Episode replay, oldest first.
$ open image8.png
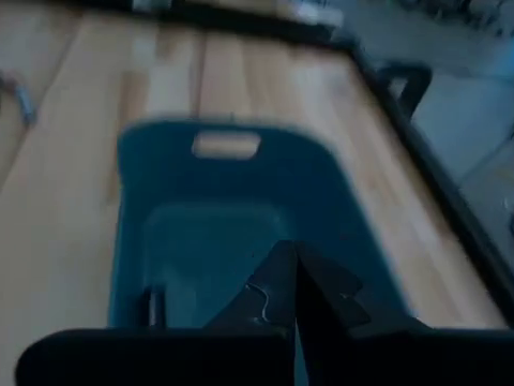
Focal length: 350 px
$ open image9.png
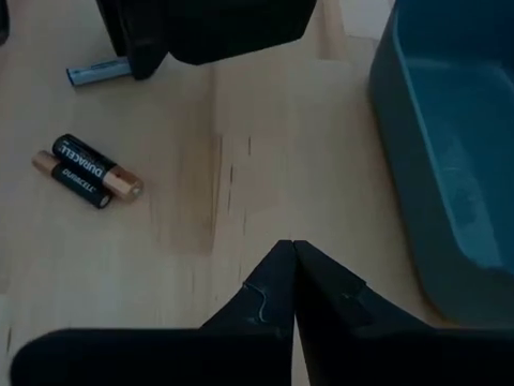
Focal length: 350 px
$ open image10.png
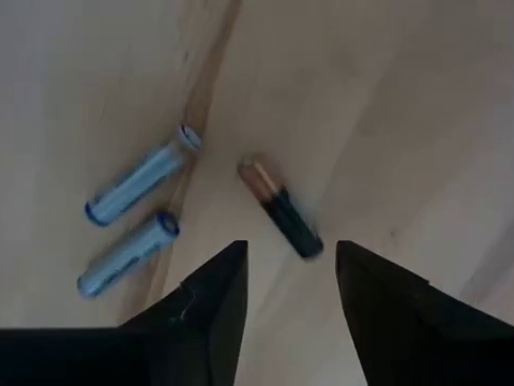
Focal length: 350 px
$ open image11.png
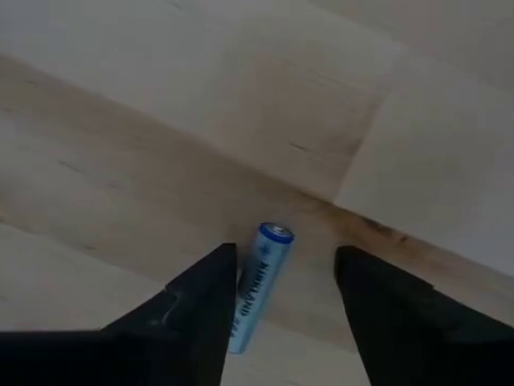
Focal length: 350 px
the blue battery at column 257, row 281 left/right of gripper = left
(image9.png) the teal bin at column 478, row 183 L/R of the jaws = right
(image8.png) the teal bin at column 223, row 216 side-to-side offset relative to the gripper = 3.8 centimeters left
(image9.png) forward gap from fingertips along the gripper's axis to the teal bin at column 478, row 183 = 10.7 centimeters
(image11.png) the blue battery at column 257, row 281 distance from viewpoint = 10.1 centimeters
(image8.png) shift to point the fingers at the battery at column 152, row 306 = 7.5 centimeters left / 8.4 centimeters down
